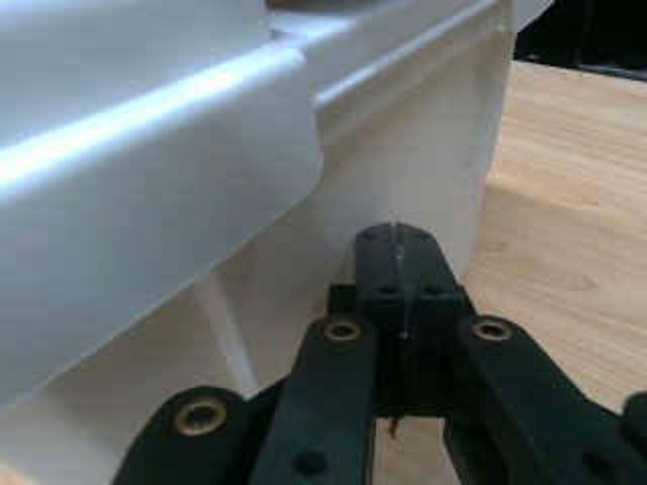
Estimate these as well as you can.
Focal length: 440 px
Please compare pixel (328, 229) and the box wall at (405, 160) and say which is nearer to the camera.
In the depth comparison of pixel (328, 229) and the box wall at (405, 160), the closer one is pixel (328, 229).

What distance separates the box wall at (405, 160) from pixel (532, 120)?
The segment joining the box wall at (405, 160) and pixel (532, 120) has a length of 23.7 centimeters.

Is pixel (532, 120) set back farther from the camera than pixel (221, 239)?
Yes

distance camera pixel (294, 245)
Pixel (294, 245) appears at a camera distance of 8.8 centimeters.

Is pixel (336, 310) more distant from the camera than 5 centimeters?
Yes

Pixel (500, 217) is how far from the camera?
Judging by eye, pixel (500, 217) is 22.8 centimeters from the camera.

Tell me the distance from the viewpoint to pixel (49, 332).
The distance from the camera to pixel (49, 332) is 4.9 centimeters.

